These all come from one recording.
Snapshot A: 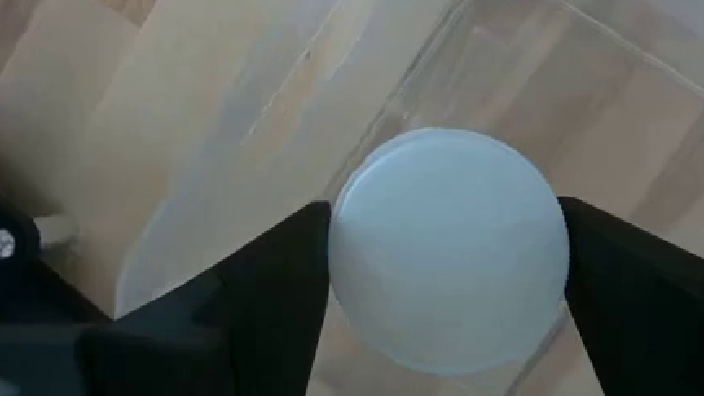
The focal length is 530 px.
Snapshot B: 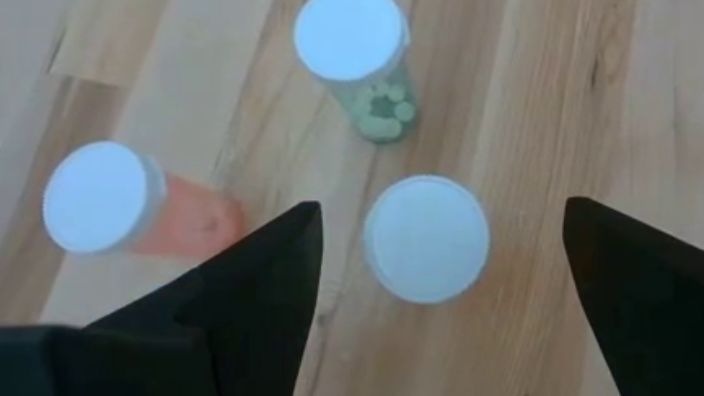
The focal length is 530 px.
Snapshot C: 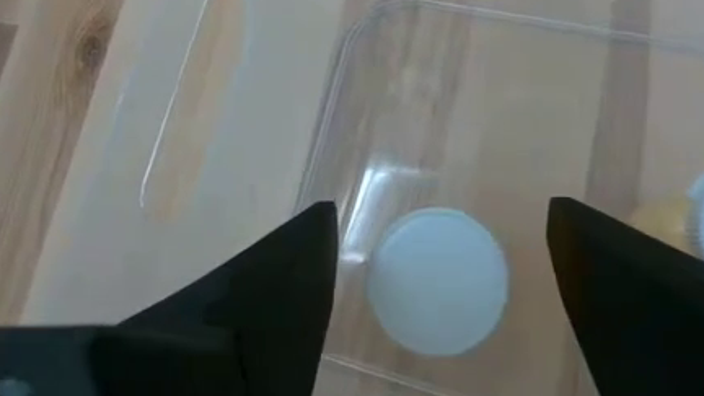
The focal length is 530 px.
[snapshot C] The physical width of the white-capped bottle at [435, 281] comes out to 2.6cm.
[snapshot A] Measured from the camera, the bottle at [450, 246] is 9.6cm away.
